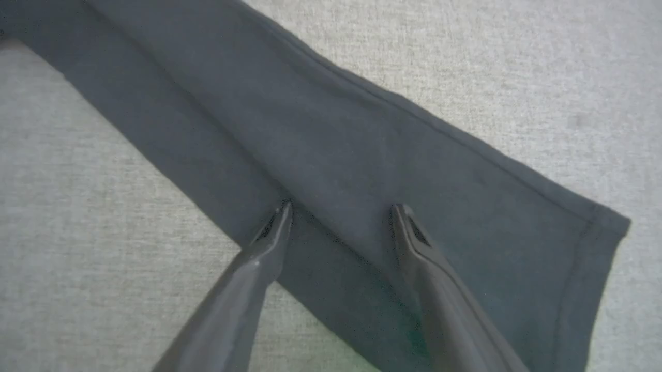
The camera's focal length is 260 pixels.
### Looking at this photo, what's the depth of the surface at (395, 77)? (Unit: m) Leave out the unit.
0.117

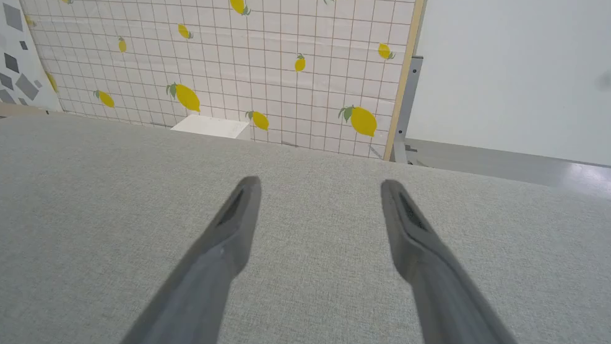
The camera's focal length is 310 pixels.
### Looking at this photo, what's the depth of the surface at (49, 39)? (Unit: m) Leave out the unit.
1.033

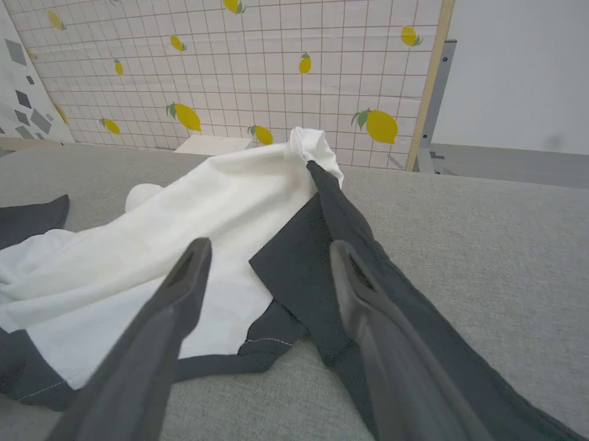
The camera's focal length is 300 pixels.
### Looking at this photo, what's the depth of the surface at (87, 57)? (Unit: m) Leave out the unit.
0.894

